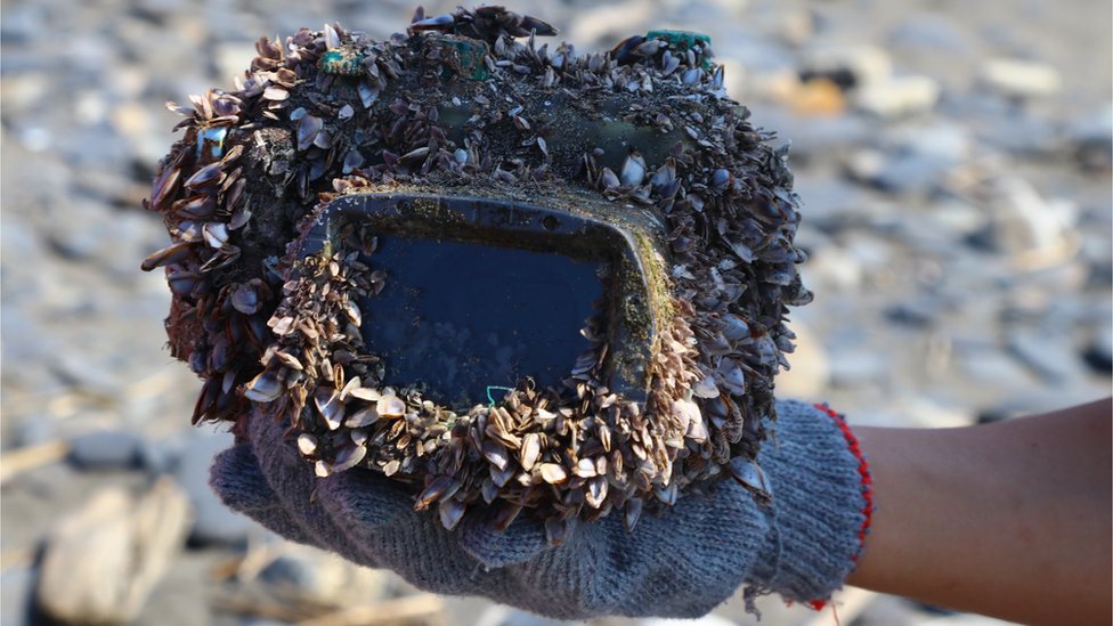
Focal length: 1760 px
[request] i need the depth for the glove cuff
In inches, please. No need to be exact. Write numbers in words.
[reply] Twenty-one inches.
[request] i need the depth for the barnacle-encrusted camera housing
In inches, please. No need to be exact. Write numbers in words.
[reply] Eighteen inches.
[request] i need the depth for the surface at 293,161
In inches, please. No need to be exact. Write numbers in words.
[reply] Nineteen inches.
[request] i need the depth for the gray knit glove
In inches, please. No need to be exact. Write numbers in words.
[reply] Nineteen inches.
